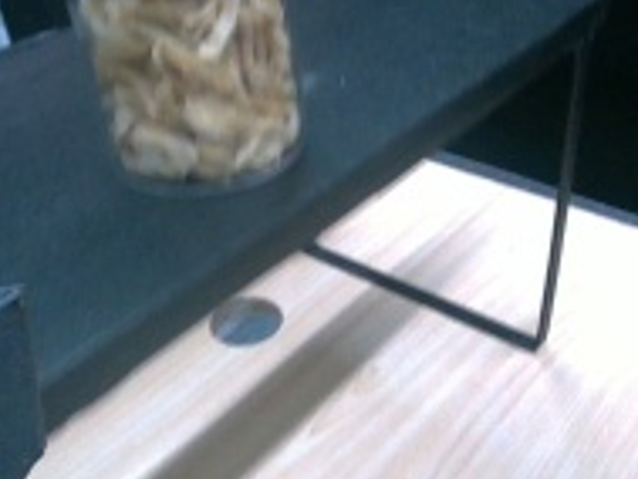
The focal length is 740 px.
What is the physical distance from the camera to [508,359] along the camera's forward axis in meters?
0.440

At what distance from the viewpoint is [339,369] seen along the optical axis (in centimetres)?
44.4

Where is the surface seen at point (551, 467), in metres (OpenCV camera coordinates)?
(0.120, 0.118, 0.373)

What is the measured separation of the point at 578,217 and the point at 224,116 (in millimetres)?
395

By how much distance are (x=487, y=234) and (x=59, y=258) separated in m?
0.385

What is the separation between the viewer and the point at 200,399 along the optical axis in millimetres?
432

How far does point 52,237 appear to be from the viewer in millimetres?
230

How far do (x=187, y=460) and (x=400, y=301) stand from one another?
176 mm

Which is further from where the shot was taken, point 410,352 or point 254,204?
point 410,352

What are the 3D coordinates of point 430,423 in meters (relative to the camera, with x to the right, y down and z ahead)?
(0.062, 0.102, 0.404)

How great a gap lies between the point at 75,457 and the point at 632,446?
0.987ft

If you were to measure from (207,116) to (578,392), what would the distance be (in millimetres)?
285

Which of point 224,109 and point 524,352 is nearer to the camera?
point 224,109

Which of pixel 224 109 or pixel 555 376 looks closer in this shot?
pixel 224 109

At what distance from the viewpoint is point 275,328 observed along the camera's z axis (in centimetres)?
47.9

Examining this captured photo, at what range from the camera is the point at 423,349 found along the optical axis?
45.3cm

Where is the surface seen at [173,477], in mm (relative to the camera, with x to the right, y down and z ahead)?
(-77, 127, 388)

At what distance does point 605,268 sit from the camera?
1.653ft

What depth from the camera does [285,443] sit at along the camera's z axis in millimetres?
400

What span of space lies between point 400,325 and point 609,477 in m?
0.157

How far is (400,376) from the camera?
435 millimetres
